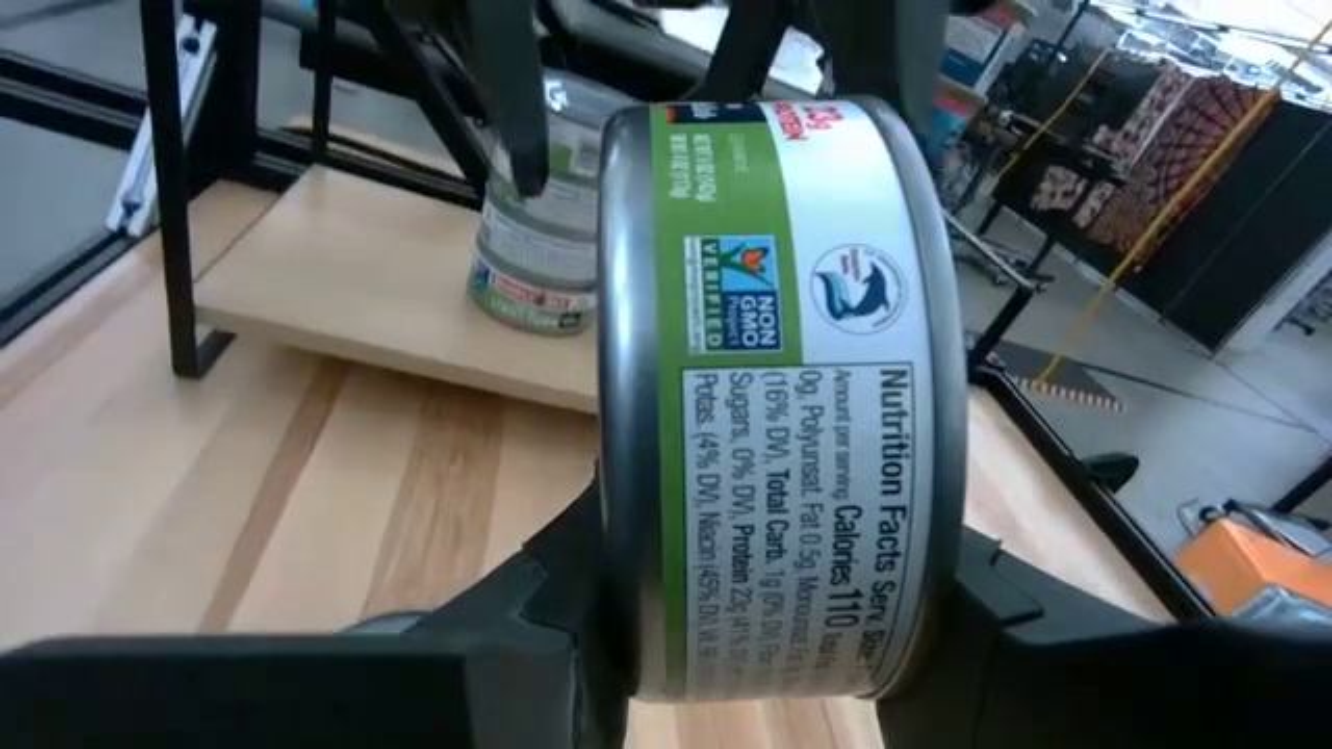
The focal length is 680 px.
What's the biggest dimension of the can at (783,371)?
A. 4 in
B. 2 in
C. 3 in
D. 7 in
C
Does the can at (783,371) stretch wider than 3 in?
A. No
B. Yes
A
